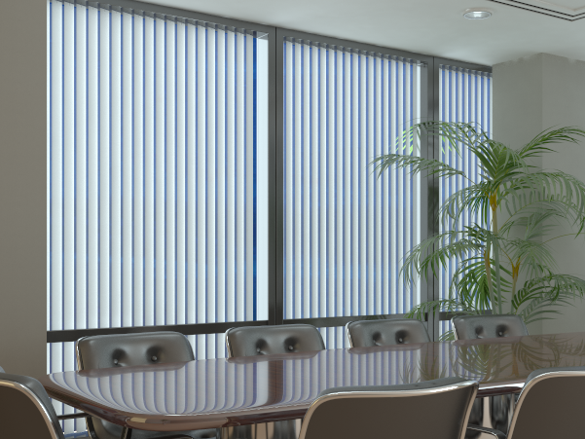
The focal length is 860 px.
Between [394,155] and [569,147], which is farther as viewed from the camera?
[569,147]

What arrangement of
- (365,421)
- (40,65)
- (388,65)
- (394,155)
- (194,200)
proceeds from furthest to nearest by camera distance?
1. (388,65)
2. (394,155)
3. (194,200)
4. (40,65)
5. (365,421)

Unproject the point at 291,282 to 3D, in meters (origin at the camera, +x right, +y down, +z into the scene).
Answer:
(0.00, 0.51, 6.83)

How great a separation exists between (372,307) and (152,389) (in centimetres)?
415

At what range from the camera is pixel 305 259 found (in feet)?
22.6

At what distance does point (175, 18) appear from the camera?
632 centimetres

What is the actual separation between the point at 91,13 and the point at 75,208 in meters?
1.34

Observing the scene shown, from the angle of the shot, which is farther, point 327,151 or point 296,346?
point 327,151

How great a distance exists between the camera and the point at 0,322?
4.89m

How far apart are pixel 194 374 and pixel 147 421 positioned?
3.11ft

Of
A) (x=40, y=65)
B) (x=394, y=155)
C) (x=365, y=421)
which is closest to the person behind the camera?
(x=365, y=421)

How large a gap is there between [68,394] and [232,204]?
3.41 meters

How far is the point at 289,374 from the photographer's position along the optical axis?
369cm

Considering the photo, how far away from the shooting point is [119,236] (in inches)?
240

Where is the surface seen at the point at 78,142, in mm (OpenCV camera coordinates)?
(-1442, -515, 5947)

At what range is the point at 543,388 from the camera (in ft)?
9.74

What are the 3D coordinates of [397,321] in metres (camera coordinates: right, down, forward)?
(0.69, 0.67, 5.54)

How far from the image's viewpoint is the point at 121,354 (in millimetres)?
4473

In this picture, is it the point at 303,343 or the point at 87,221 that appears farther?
the point at 87,221

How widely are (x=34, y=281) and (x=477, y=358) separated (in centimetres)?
254

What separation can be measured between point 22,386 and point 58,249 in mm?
3127

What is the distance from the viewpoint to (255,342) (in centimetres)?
492

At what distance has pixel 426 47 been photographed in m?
7.27
